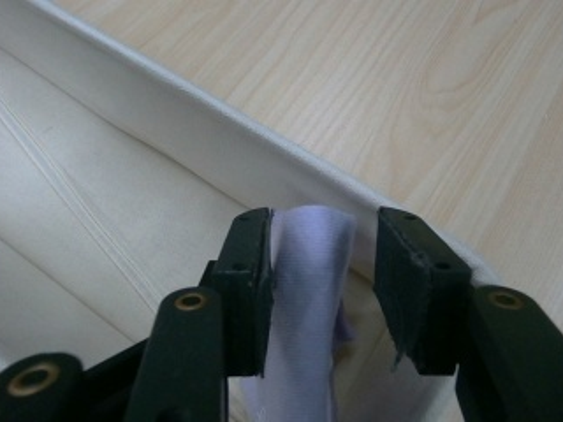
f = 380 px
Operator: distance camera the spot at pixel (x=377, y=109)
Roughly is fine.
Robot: around 9 in
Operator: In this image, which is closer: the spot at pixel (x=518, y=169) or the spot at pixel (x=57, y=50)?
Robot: the spot at pixel (x=57, y=50)
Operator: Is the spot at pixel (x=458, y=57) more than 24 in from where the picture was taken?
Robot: no
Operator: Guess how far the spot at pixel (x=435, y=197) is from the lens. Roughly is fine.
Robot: around 9 in
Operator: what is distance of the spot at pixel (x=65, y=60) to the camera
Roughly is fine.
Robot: around 7 in
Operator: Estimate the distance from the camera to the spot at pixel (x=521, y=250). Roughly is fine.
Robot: around 8 in
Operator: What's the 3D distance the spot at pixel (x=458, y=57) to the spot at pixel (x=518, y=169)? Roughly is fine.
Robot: around 3 in
